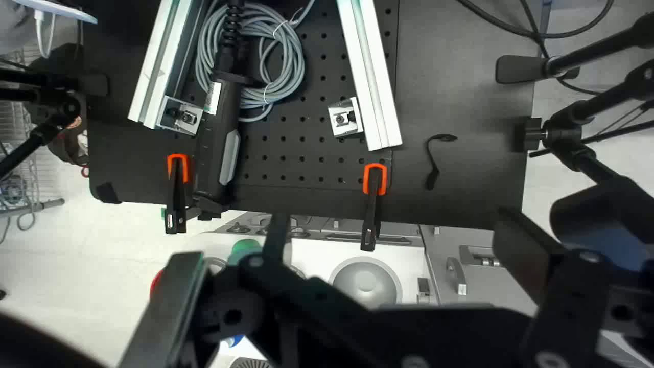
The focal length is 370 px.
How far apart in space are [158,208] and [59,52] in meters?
0.613

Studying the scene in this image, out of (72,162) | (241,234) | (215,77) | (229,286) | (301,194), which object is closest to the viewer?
(229,286)

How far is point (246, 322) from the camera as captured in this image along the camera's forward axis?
4.57 inches

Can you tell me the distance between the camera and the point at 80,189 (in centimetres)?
144.9

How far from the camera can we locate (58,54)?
1.265 m

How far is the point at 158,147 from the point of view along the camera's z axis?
1.866 feet

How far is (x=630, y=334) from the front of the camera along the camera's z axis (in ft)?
0.375

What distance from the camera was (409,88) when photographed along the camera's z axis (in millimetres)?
489

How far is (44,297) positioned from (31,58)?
951mm

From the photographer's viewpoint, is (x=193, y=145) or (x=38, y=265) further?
(x=38, y=265)

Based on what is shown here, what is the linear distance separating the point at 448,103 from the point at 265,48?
25.7cm

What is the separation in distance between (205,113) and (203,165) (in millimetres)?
70

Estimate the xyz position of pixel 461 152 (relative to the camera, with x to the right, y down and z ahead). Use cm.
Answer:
(17.3, -4.3, 48.8)

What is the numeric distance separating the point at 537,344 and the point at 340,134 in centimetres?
44.0

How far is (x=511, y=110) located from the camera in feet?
1.539

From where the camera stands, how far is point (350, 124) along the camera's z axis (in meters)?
0.499

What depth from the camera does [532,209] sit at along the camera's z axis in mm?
1105

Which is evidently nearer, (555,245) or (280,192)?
(555,245)

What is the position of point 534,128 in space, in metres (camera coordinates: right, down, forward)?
(0.245, -0.068, 0.447)

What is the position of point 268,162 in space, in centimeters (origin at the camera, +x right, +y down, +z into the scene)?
(-8.7, -3.4, 54.3)

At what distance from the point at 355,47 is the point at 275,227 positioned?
38.0 centimetres

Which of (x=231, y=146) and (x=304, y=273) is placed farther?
(x=304, y=273)

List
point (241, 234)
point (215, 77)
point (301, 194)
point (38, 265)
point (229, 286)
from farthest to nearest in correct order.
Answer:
1. point (38, 265)
2. point (241, 234)
3. point (301, 194)
4. point (215, 77)
5. point (229, 286)
